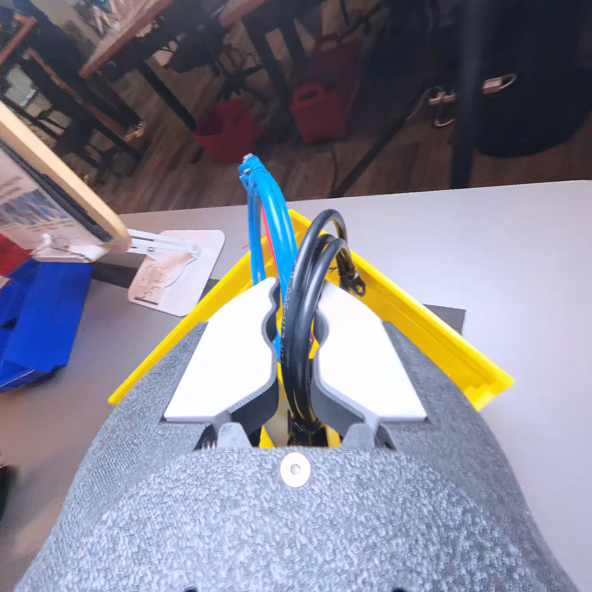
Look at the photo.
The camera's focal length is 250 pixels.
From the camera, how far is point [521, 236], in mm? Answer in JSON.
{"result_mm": 233}
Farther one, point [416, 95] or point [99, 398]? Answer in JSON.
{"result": "point [416, 95]"}
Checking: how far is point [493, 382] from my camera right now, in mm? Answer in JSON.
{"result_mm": 132}
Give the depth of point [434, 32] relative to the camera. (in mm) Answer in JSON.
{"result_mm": 1405}
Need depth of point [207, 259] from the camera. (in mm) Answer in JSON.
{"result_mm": 442}
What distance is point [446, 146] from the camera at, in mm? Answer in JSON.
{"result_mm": 1131}
